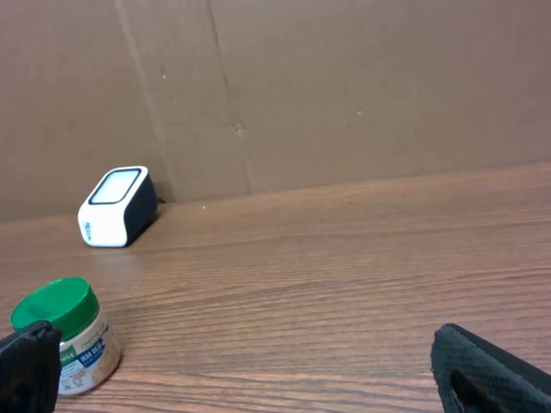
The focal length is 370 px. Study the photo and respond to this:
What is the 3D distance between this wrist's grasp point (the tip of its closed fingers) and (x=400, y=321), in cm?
27.8

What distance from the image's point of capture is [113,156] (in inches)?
26.50

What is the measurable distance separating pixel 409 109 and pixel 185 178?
0.390 metres

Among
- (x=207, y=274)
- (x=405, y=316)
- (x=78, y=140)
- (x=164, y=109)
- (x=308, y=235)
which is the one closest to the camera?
(x=405, y=316)

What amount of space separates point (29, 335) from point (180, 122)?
57.9 cm

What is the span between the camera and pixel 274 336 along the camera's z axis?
1.137 feet

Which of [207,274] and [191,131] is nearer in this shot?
[207,274]

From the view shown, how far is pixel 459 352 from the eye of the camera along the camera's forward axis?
0.280ft

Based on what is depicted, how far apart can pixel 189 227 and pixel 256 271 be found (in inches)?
7.06

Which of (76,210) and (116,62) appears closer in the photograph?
(116,62)

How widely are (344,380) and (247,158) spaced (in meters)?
0.418

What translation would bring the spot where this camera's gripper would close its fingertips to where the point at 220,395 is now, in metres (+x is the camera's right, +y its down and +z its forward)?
(-0.039, 0.119, 0.205)

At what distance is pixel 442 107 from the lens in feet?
1.827

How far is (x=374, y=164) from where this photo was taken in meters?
0.610

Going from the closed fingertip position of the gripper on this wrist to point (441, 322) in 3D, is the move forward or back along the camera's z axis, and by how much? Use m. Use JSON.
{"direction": "forward", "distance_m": 0.235}

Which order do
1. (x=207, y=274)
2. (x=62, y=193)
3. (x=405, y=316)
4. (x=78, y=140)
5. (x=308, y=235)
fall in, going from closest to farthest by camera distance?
(x=405, y=316)
(x=207, y=274)
(x=308, y=235)
(x=78, y=140)
(x=62, y=193)

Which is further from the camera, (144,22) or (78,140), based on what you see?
(78,140)

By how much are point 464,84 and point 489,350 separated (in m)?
0.550

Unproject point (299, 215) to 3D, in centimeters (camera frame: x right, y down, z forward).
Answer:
(3.4, 1.3, 55.6)

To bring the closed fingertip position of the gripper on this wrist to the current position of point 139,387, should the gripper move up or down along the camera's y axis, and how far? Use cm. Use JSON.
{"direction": "down", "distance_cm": 12.4}

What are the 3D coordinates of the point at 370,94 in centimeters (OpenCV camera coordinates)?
(14.0, -16.7, 56.2)

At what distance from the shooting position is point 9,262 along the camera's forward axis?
0.583 metres

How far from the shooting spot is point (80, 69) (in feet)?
1.984

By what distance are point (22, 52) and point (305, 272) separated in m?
0.605

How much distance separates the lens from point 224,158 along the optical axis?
0.642 m

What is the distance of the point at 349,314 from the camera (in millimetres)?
357

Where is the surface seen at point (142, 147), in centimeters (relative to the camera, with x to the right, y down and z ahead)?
(-23.8, -10.6, 65.5)
